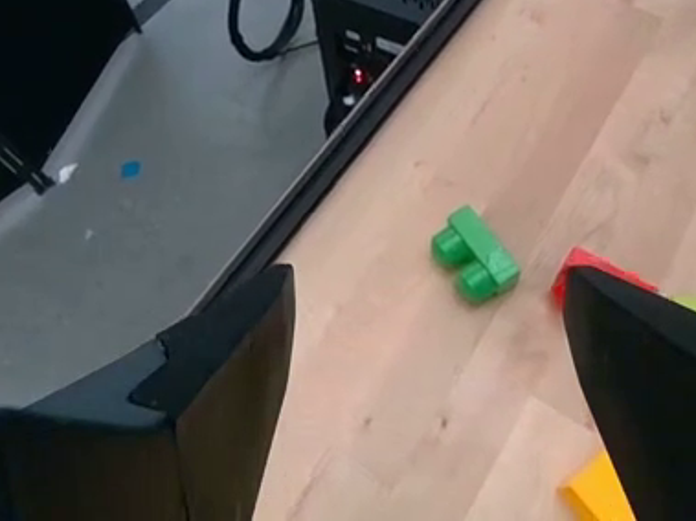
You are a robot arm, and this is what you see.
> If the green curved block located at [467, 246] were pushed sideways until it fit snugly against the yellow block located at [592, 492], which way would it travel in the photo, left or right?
right
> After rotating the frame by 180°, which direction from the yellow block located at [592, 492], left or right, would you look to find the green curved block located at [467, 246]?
right
